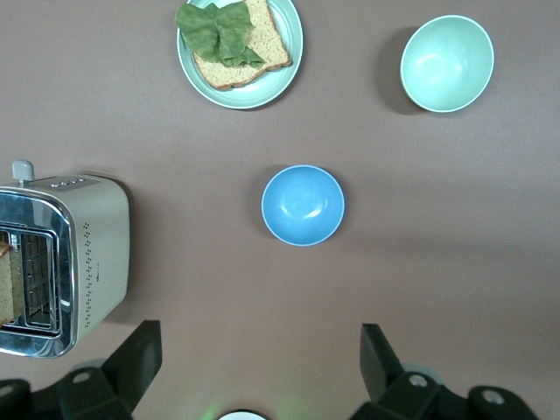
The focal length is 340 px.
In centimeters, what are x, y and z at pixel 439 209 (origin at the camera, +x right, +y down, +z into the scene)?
(27.8, -0.7, 59.9)

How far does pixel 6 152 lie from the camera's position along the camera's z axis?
0.608 m

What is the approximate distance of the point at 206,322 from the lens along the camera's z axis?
0.669m

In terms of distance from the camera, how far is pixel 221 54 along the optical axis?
0.530 meters

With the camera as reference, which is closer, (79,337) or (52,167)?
(79,337)

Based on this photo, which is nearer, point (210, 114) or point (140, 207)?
point (210, 114)

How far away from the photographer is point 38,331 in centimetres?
48.9

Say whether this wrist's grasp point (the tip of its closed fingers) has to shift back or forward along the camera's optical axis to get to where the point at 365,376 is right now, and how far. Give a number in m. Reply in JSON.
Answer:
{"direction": "back", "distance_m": 0.023}

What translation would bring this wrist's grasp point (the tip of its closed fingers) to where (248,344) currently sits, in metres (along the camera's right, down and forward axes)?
(-0.059, 0.198, 0.511)

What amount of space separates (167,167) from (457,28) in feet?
1.699

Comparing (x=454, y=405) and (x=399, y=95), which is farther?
(x=399, y=95)

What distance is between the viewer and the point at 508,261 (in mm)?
614

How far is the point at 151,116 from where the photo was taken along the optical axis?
0.585m

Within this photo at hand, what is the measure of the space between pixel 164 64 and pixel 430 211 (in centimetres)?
52.4

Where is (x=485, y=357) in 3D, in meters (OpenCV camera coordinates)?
(0.396, 0.281, 0.657)

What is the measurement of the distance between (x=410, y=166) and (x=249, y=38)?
1.114 ft

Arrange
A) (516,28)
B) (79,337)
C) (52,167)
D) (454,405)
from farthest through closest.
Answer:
(52,167), (516,28), (79,337), (454,405)

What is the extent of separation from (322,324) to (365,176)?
11.62 inches

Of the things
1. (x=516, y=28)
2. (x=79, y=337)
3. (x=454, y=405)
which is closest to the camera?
(x=454, y=405)

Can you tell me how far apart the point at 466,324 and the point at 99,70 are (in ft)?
2.651

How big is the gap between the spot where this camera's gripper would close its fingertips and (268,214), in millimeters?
423

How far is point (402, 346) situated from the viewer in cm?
66.0

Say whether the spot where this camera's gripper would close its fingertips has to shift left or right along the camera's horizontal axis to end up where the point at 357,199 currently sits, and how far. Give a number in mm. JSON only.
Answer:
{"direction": "right", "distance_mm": 143}

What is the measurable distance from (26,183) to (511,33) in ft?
2.517

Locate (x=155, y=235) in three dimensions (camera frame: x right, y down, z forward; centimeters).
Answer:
(-23.9, 4.1, 63.4)

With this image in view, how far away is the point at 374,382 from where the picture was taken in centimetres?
12.7

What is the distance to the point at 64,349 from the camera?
495 millimetres
